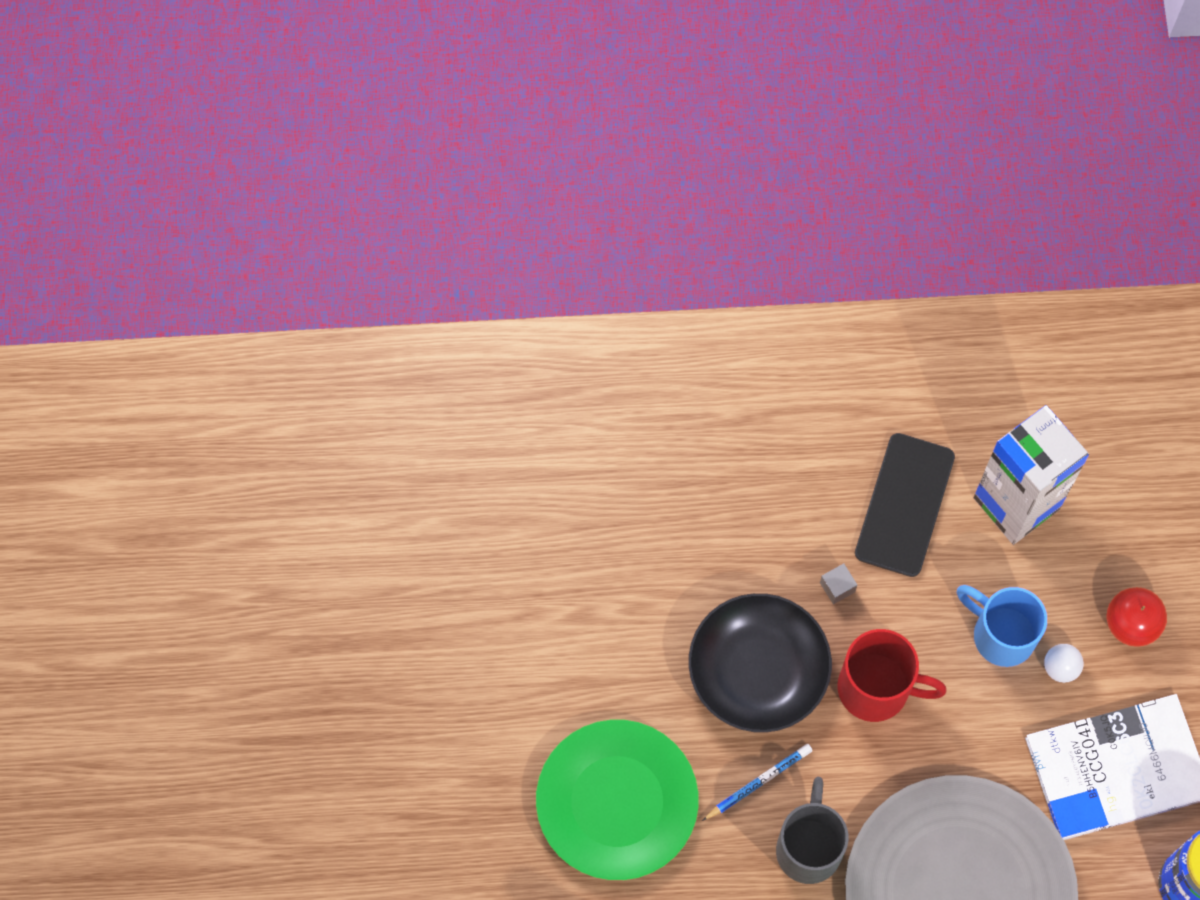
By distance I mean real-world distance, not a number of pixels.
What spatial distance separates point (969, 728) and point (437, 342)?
0.759 m

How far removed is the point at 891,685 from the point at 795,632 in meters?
0.122

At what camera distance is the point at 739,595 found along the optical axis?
2912 mm

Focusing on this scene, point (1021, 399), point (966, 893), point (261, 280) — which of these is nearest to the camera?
point (966, 893)

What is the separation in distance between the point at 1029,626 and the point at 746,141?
4.026 ft

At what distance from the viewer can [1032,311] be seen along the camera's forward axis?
3.025 metres

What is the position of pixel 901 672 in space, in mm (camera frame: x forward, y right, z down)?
(2878, 337, 249)

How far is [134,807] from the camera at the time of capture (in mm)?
2834

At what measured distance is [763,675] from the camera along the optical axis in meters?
2.877

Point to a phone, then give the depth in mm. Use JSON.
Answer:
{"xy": [904, 505], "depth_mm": 2938}

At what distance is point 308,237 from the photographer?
3.842 meters

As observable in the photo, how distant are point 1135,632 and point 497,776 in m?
0.723

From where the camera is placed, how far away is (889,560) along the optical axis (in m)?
2.916

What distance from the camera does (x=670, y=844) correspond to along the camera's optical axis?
2.805 metres

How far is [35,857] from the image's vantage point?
2.816 metres

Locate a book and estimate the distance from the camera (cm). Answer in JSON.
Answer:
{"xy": [1117, 767], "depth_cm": 283.1}

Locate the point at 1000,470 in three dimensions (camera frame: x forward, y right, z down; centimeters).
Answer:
(281.2, 43.8, 2.2)

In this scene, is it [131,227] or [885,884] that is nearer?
[885,884]

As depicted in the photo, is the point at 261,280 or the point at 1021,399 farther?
the point at 261,280
